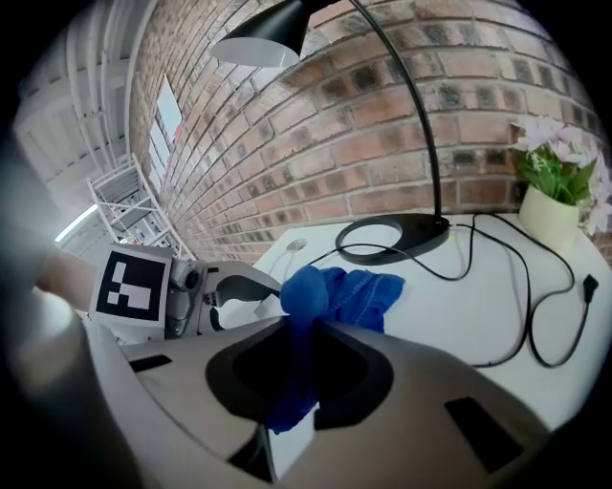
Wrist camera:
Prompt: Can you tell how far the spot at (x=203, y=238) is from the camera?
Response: 39 inches.

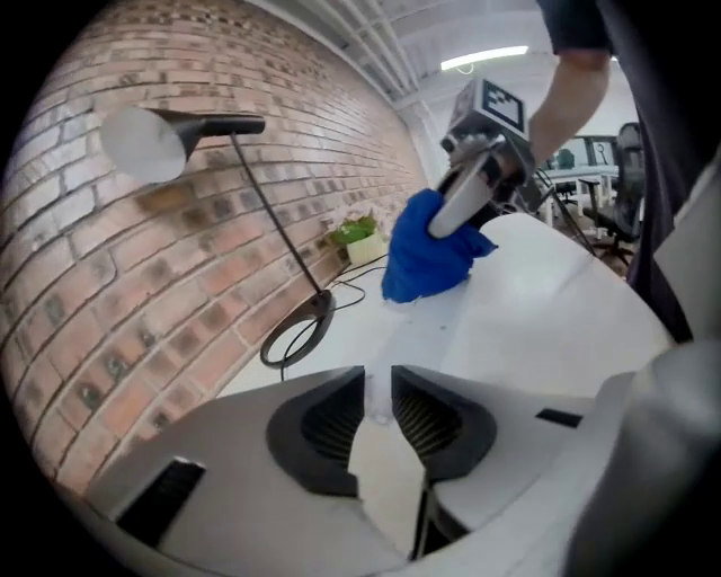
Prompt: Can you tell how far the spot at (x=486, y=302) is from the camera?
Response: 8 inches.

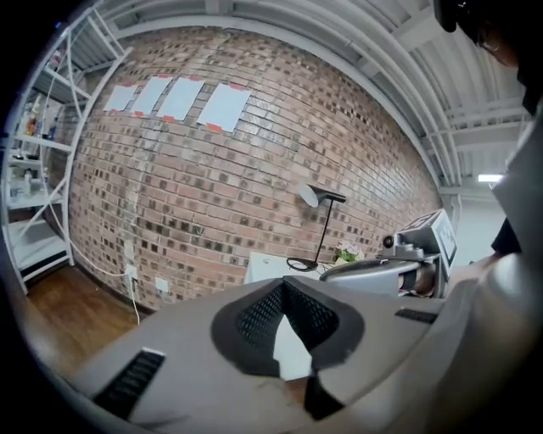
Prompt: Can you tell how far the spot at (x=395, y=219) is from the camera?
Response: 42 inches.

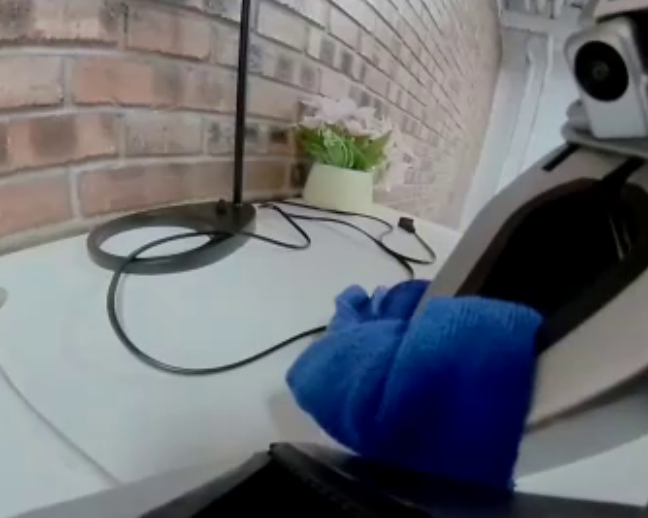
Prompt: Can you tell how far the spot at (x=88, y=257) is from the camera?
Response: 9 inches.

